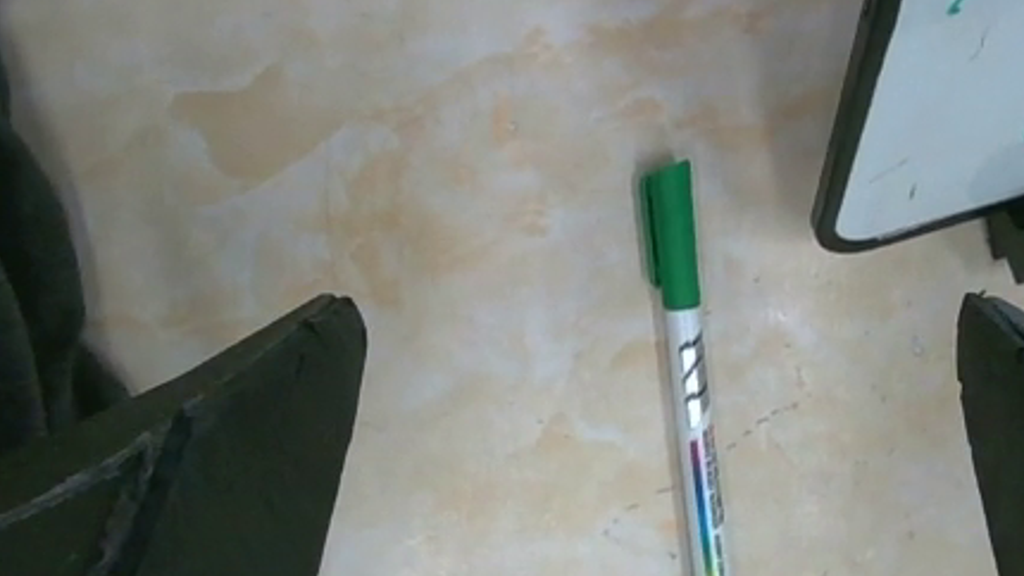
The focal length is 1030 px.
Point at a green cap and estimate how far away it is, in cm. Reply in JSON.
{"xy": [665, 184], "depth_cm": 29.2}
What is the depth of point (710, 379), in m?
0.305
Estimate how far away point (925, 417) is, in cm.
32.0
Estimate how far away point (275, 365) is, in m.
0.114
